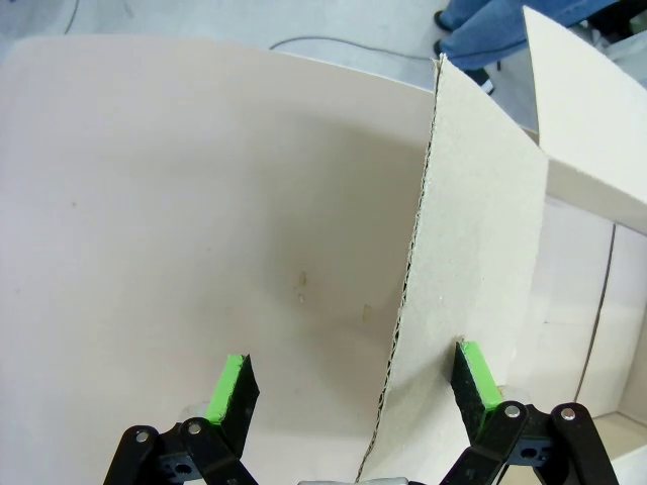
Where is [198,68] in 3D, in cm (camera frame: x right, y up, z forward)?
(-9.7, 14.0, 25.1)

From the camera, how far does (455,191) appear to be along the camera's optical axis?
0.131 m

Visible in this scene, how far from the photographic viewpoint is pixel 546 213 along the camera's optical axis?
30.8 cm

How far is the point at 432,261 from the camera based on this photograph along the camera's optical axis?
0.419 ft

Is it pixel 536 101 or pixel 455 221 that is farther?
pixel 536 101

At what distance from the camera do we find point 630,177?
21.6cm

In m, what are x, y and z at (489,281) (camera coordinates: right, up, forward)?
(0.075, -0.015, 0.154)

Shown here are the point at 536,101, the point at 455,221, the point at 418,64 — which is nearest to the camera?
the point at 455,221

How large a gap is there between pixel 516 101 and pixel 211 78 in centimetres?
138.7

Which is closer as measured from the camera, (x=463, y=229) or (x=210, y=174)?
(x=463, y=229)

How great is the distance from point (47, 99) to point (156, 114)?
11.0 cm

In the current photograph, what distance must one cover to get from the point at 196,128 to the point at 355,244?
150 mm

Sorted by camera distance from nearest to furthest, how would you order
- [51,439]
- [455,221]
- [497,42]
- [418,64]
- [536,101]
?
[455,221]
[536,101]
[51,439]
[497,42]
[418,64]

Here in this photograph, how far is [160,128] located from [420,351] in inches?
9.32

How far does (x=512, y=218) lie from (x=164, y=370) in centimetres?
26.2

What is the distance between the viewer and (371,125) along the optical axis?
0.908 ft

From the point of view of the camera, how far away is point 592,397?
342 millimetres

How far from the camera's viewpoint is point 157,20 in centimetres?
105.1

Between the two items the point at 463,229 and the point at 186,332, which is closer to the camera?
the point at 463,229

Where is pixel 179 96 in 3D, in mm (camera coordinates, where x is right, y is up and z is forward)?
(-110, 116, 250)

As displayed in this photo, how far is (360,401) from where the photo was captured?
0.289m

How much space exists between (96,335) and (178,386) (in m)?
0.078

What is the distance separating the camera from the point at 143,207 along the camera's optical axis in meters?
0.251
